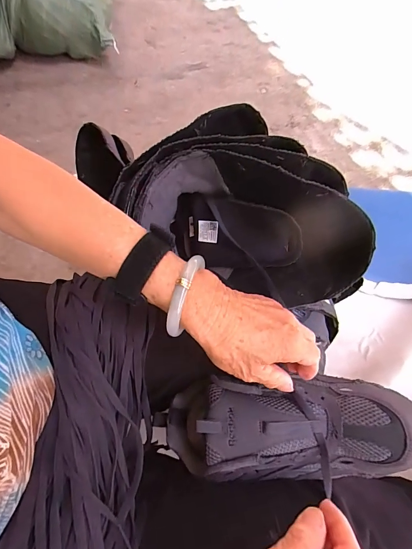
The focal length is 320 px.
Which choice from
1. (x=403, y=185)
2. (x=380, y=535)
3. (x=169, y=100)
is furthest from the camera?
(x=169, y=100)

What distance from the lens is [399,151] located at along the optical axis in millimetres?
1055

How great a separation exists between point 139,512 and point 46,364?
0.537 feet

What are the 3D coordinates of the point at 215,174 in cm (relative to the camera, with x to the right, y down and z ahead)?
(1.0, -11.1, 35.6)

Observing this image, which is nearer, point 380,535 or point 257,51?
point 380,535

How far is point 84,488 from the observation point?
261 mm

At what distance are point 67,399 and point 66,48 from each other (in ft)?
4.44

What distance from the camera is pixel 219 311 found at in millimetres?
242

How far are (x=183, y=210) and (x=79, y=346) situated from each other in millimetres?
207

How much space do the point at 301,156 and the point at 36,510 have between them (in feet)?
1.31

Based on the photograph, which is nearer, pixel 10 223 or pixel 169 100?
pixel 10 223

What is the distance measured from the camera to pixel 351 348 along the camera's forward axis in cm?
70.8

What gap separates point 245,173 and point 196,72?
3.476 ft

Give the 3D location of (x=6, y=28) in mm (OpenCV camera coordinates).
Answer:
(-703, -868, 1132)

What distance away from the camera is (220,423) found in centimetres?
30.5

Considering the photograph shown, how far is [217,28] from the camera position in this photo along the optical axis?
4.635 feet

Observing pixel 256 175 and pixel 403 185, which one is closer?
pixel 256 175

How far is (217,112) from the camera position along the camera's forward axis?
14.01 inches

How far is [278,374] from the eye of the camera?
0.902 feet

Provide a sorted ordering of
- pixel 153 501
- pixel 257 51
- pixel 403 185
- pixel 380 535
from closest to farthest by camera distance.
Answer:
pixel 153 501 → pixel 380 535 → pixel 403 185 → pixel 257 51

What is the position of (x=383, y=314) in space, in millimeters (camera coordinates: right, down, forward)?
(415, 93, 751)

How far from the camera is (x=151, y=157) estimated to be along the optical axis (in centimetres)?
34.9

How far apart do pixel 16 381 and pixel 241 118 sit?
1.184ft
